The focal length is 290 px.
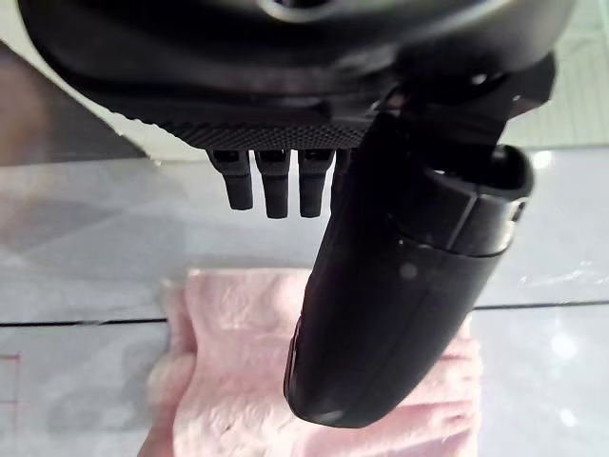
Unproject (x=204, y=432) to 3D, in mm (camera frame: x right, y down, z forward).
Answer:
(-115, 191, 292)

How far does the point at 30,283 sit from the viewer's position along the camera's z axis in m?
0.428

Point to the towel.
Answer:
[238,382]

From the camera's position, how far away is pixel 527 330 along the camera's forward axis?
0.399 metres

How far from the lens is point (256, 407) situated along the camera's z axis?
29.6 cm

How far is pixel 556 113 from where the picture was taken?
1.384ft

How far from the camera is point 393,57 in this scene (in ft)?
0.146

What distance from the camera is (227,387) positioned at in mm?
311

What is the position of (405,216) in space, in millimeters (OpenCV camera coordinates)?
(15, -4, 50)

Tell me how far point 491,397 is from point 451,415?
115 millimetres

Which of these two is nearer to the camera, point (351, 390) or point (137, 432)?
point (351, 390)

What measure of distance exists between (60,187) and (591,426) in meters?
0.823

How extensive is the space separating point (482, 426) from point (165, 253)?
0.496 meters

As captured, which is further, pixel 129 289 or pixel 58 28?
pixel 129 289

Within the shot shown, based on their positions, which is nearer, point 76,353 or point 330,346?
point 330,346

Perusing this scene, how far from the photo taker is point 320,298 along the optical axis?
0.220 feet

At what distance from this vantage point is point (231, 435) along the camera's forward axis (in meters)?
0.296

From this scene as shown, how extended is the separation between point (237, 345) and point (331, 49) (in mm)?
348
